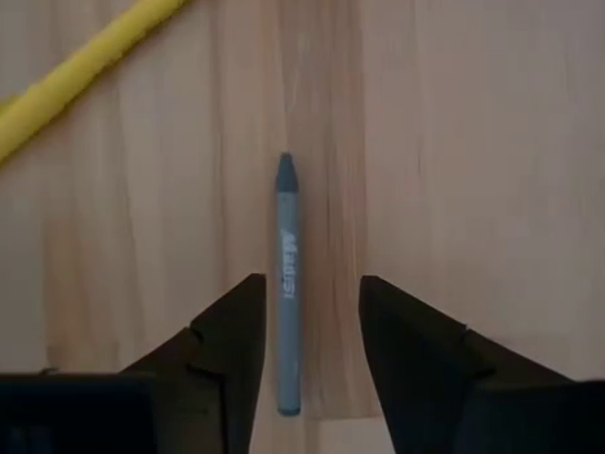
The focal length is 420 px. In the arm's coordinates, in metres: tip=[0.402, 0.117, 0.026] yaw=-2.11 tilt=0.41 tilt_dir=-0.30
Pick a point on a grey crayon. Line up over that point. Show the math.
Grey crayon: at (285, 280)
Spot straight below the gripper: (323, 285)
Error right in the picture: about -0.013 m
Error up in the picture: about 0.002 m
Picture right, in the arm's axes = (cos(yaw), sin(yaw)) = (cos(-2.11), sin(-2.11)) = (-0.513, -0.858)
Picture up, in the arm's axes = (-sin(yaw), cos(yaw)) = (0.858, -0.513)
Move = error right * picture right + error up * picture up = -0.013 * (-0.513, -0.858) + 0.002 * (0.858, -0.513) = (0.008, 0.010) m
Target = tip + move = (0.402, 0.117) + (0.008, 0.010) = (0.410, 0.127) m
Distance to move = sqrt(0.008^2 + 0.010^2) = 0.013 m
Lined up before the move (within 0.02 m)? 0.013 < 0.02, so yes
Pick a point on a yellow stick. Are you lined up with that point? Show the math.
Yellow stick: at (35, 99)
Spot straight below the gripper: (323, 285)
Error right in the picture: about -0.095 m
Error up in the picture: about 0.063 m
Picture right, in the arm's axes = (cos(yaw), sin(yaw)) = (cos(-2.11), sin(-2.11)) = (-0.513, -0.858)
Picture up, in the arm's axes = (-sin(yaw), cos(yaw)) = (0.858, -0.513)
Move = error right * picture right + error up * picture up = -0.095 * (-0.513, -0.858) + 0.063 * (0.858, -0.513) = (0.103, 0.049) m
Target = tip + move = (0.402, 0.117) + (0.103, 0.049) = (0.505, 0.166) m
Distance to move = sqrt(0.103^2 + 0.049^2) = 0.114 m
Lined up (within 0.02 m)? 0.114 >= 0.02, so no
